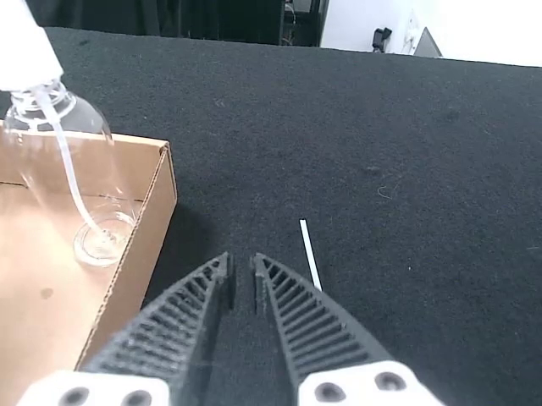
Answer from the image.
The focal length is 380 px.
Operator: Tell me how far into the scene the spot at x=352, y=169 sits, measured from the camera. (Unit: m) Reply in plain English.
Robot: Depth: 0.311 metres.
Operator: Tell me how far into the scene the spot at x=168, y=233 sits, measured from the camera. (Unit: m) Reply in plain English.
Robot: Depth: 0.264 metres.
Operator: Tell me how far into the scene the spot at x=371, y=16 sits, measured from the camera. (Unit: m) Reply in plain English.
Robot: Depth: 1.869 metres.
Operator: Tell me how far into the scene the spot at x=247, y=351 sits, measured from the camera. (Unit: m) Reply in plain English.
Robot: Depth: 0.196 metres.
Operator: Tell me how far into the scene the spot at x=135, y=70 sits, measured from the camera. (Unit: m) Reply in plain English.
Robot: Depth: 0.387 metres.
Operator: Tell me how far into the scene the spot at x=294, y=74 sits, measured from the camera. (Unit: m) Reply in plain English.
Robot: Depth: 0.393 metres.
